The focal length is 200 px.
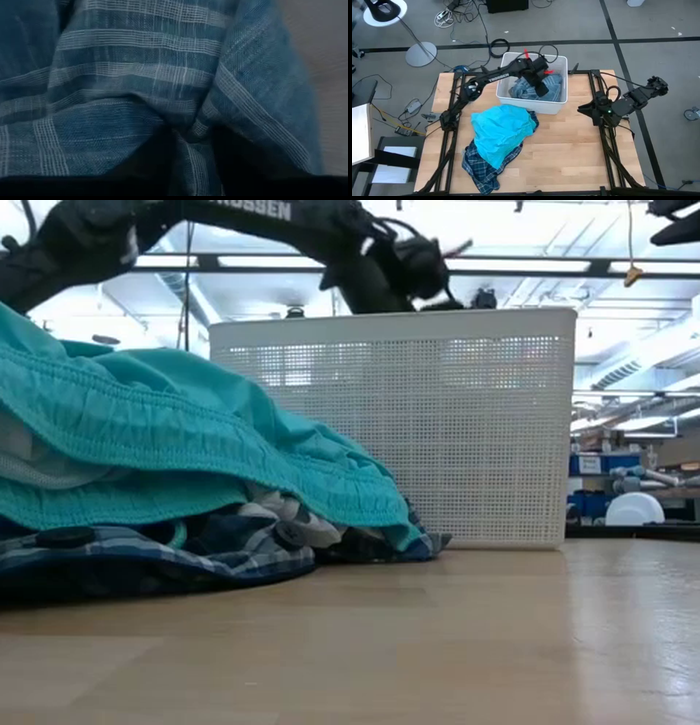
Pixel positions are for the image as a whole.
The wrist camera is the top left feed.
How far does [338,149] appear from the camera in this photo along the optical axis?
0.460 feet

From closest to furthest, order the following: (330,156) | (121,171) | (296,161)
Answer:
(121,171) → (296,161) → (330,156)

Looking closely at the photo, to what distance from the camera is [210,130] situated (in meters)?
0.099

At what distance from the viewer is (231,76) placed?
0.092 m

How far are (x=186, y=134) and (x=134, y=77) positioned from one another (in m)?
0.040

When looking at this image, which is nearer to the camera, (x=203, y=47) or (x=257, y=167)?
(x=257, y=167)

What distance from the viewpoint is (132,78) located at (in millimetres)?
102

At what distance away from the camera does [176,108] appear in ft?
0.325

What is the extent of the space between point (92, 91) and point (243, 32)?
82 millimetres

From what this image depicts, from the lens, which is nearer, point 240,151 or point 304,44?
point 240,151

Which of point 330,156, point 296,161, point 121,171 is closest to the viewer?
point 121,171

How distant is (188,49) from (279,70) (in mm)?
45

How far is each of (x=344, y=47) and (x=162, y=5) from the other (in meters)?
0.142

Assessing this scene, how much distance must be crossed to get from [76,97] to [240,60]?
0.086 m

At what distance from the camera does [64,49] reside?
0.335 feet

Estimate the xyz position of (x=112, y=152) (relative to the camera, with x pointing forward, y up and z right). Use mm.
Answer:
(93, -26, -29)

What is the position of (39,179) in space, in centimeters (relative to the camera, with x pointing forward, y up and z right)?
(3.5, -1.4, -2.4)

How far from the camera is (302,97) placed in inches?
3.79

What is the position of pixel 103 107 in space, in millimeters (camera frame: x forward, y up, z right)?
(98, -4, -35)

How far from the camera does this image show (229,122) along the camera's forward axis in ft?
0.309

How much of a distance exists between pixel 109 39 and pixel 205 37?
0.163ft

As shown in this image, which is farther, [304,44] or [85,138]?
[304,44]

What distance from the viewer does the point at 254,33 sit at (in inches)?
3.72
